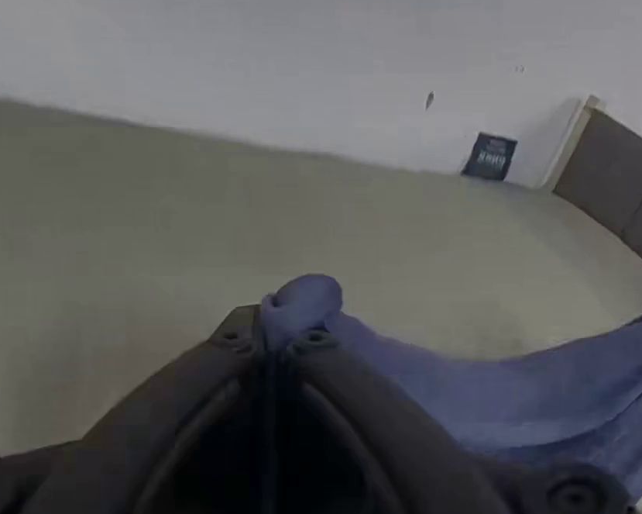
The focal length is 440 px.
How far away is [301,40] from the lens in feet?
2.94

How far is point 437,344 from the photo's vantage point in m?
0.66

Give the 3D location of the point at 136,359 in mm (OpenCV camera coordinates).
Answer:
(-202, 125, 469)

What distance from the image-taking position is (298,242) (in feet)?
2.47

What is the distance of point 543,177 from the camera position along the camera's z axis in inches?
55.72

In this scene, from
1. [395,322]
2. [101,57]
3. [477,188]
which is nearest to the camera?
[395,322]

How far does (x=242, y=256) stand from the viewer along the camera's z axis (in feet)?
2.20

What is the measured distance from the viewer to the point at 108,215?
62.8 centimetres

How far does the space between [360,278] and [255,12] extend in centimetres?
59.5

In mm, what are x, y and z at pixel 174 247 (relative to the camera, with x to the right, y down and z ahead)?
(-215, -8, 630)

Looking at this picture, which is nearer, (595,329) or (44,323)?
(44,323)

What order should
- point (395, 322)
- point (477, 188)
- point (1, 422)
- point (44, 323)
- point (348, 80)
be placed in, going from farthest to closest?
point (477, 188), point (348, 80), point (395, 322), point (44, 323), point (1, 422)

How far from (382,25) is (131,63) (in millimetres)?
592

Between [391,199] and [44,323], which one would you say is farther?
[391,199]

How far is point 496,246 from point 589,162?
1.924 feet

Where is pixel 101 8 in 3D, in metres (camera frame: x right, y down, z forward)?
(-0.457, -0.491, 0.721)

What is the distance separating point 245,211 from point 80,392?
0.44m

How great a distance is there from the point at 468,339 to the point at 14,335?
630mm

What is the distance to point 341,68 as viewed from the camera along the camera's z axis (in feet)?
3.19

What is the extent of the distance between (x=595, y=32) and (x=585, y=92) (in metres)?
0.21

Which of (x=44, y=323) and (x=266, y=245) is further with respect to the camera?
(x=266, y=245)

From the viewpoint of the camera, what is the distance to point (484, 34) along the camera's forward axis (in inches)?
39.88

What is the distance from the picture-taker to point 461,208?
1072mm
